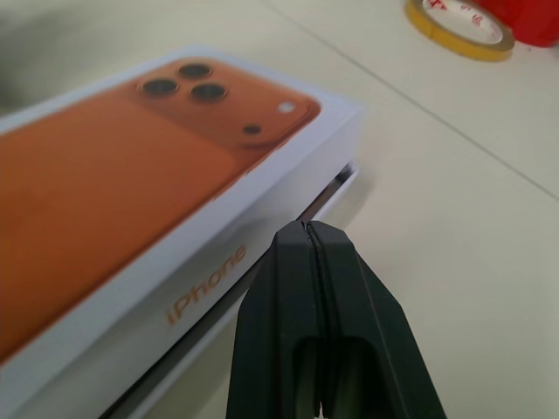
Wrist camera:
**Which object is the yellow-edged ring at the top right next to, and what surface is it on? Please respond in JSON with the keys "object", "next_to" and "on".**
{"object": "yellow-edged ring", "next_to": "red object", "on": "pale surface"}

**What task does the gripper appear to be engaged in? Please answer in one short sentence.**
The gripper appears to be opening or closing a phone box.

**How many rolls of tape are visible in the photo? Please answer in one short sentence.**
There is one roll of tape visible.

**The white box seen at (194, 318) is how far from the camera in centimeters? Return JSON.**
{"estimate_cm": 9.9}

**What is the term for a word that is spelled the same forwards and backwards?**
A palindrome

